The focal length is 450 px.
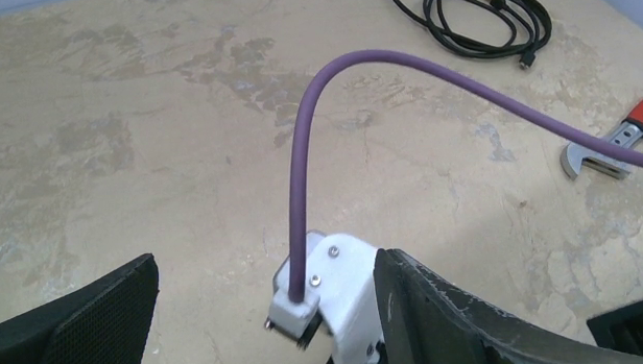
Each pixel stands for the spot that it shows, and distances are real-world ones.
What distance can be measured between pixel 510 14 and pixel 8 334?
71.3cm

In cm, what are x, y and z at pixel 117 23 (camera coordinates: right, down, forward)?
(-26.3, -20.4, 56.0)

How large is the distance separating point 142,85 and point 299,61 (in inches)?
7.47

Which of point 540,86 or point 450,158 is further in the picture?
point 540,86

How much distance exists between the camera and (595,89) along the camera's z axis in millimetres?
588

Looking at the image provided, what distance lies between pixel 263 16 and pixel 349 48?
0.410 feet

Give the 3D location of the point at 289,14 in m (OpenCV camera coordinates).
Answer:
(-0.044, -0.227, 0.603)

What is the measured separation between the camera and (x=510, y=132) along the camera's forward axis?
0.530m

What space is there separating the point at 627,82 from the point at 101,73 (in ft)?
2.176

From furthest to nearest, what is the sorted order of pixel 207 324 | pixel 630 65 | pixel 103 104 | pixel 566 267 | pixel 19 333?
pixel 630 65 > pixel 103 104 > pixel 566 267 > pixel 207 324 > pixel 19 333

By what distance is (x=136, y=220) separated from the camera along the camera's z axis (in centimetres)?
41.7

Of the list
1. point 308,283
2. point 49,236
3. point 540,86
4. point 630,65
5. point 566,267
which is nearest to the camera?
point 308,283

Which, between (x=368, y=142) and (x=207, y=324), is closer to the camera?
(x=207, y=324)

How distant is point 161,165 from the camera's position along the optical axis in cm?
45.3

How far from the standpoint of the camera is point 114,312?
0.105m

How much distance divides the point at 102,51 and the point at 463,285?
48.6cm

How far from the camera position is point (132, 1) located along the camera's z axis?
0.586m

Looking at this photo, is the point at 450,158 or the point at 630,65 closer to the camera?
the point at 450,158

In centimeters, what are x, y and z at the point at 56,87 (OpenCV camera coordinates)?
(-30.3, -10.9, 49.3)

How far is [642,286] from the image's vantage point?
1.450 feet

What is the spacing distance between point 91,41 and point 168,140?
19.1cm

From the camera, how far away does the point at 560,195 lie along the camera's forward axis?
488 millimetres

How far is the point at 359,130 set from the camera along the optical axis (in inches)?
19.93
